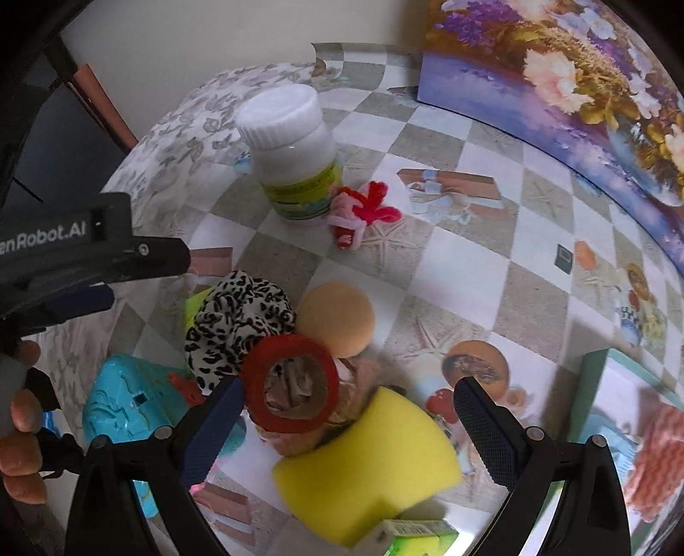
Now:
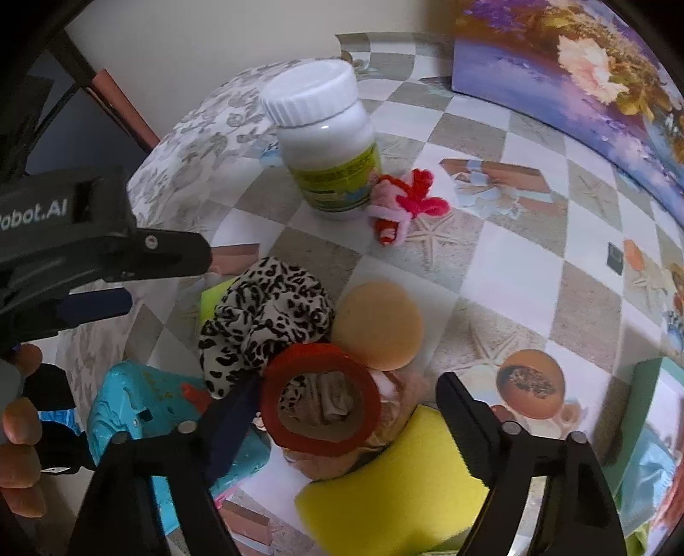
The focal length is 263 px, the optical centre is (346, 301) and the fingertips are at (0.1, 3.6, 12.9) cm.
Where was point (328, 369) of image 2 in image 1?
[296, 357]
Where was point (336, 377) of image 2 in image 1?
[300, 363]
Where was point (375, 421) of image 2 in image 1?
[336, 401]
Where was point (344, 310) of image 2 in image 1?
[307, 306]
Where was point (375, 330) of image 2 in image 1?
[333, 323]
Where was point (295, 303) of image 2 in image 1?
[266, 306]
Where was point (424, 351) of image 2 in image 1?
[376, 341]
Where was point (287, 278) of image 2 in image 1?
[254, 288]
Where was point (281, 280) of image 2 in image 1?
[250, 289]
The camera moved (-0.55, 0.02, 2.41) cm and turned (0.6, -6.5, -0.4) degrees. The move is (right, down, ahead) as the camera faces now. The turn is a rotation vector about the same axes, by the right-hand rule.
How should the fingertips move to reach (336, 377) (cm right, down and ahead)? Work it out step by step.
Match in image 1: (300, 363)
Lens distortion: small
With the camera's turn undone = (300, 363) rotated by (-0.6, 6.5, 0.4) degrees = (330, 365)
Parallax in y = 365 - 377 = -12 px
Pixels from centre = 365 - 301 = 64 px
Depth = (focal length * move down - pixels from centre * move ahead) / parallax = (263 * 0.02 - 64 * 2.41) / (-12) = (5.26 - 154.24) / (-12) = -148.98 / (-12) = 12.4 cm
Right of the camera = (x - centre x) * depth / focal length = (336 - 346) * 12.4 / 263 = -0.5 cm
Down from the camera = (y - centre y) * depth / focal length = (377 - 301) * 12.4 / 263 = 3.6 cm
Offset = (right, down, depth) - fingertips = (-0.5, 3.6, 12.4) - (0.1, 3.6, 12.9) = (-0.6, 0.0, -0.5) cm
Between the fingers? yes
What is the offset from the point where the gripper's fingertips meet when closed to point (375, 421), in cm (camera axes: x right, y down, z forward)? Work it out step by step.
Match in image 1: (336, 401)
Lens distortion: too large to triangulate
Depth: about 11.3 cm
Right of the camera: about 1.4 cm
Down from the camera: about 5.6 cm
Offset = (right, down, depth) - fingertips = (1.4, 5.6, 11.3) - (0.1, 3.6, 12.9) = (1.3, 2.0, -1.6) cm
Between the fingers? maybe
